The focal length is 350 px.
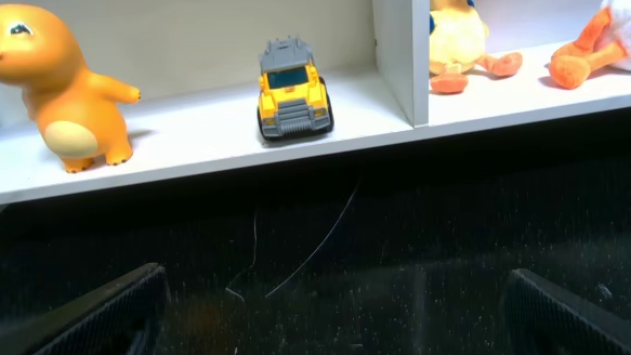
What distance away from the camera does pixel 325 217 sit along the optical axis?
0.366 m

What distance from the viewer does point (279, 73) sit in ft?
0.957

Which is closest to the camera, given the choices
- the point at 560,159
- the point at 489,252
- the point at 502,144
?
the point at 489,252

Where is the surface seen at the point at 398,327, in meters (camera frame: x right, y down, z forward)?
(0.059, 0.106, 0.246)

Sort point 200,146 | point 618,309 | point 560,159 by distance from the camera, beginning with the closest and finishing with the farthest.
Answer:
point 618,309, point 200,146, point 560,159

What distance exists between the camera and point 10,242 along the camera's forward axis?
1.360 ft

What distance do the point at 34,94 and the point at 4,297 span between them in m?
0.204

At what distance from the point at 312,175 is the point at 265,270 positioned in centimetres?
15.9

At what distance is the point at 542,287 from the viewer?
3.30 inches

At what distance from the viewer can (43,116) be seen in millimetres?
294

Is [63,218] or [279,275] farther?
[63,218]

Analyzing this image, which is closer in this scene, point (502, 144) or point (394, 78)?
point (394, 78)

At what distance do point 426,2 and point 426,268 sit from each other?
20.5 cm

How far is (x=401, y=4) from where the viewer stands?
28.5 cm

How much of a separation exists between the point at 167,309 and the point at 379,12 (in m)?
0.358

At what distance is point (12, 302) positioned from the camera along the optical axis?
32.7cm

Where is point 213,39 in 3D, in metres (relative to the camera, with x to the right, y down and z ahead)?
(-0.125, -0.170, 0.432)

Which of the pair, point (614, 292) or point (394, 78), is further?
point (394, 78)

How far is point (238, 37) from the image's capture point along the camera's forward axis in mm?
433

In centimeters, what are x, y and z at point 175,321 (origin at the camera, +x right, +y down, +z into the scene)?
(-11.2, 11.6, 27.8)

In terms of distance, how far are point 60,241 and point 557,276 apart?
49.8 cm

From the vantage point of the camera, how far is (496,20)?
40.9 cm

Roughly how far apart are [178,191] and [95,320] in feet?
1.345
